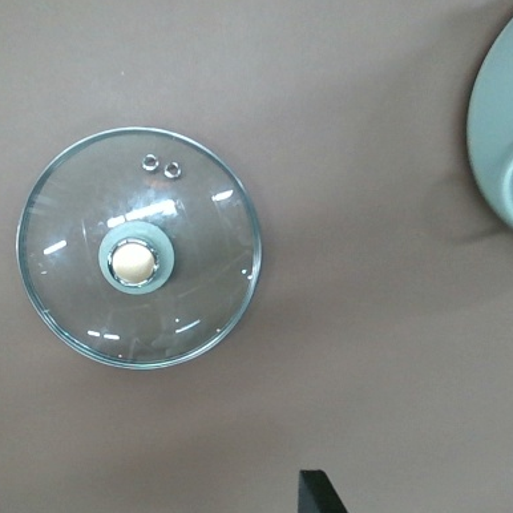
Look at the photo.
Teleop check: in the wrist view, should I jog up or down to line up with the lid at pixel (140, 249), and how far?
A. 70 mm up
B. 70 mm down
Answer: A. 70 mm up
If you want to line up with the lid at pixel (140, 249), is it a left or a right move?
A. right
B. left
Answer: B. left
